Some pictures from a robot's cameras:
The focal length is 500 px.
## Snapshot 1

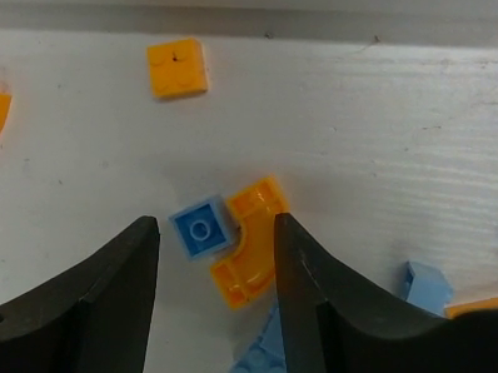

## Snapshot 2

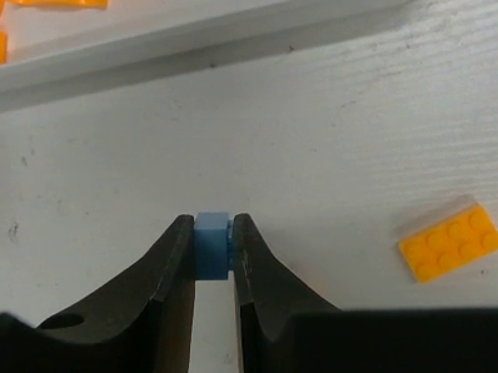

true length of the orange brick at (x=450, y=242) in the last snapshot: 0.03 m.
